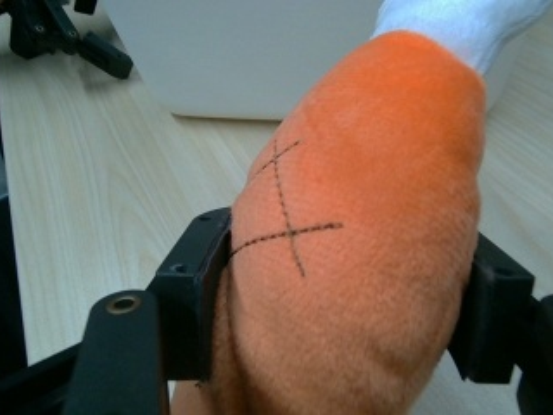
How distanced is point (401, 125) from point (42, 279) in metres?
0.226

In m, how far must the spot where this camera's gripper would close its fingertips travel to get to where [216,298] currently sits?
0.043

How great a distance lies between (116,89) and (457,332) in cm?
33.4

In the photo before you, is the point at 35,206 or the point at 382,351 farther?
the point at 35,206

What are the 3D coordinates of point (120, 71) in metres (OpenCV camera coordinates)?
(-0.134, -0.117, 0.326)

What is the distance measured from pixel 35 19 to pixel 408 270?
1.138ft

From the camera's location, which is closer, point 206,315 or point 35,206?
point 206,315

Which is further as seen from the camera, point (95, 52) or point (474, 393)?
point (95, 52)

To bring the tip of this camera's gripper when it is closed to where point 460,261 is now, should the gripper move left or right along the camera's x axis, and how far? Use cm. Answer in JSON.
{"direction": "right", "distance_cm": 2.2}

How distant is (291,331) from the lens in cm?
6.5

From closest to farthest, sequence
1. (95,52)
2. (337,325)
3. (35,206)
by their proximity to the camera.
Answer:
(337,325) < (35,206) < (95,52)

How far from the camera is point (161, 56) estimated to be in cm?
23.7

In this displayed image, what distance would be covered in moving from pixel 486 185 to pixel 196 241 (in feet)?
0.634

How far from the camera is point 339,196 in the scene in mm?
67

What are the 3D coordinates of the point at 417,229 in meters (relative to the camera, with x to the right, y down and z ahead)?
(0.024, 0.004, 0.064)

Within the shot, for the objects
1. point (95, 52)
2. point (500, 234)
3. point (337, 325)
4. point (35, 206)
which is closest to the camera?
point (337, 325)

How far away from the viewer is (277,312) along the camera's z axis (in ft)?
0.219

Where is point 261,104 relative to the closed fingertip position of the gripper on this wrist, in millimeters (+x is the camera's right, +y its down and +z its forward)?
(-22, -75, 140)

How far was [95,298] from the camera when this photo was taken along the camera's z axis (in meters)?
0.207

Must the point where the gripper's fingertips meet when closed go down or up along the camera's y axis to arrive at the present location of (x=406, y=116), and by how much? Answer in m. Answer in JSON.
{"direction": "up", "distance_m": 0.023}

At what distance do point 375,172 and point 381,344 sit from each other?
0.030 metres

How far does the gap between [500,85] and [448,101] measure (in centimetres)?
18.6

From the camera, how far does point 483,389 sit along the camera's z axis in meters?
0.152

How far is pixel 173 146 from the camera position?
273mm

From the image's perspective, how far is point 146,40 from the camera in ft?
0.755

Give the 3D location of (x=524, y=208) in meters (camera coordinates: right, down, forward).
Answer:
(0.137, 0.000, 0.202)

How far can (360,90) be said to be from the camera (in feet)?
0.239
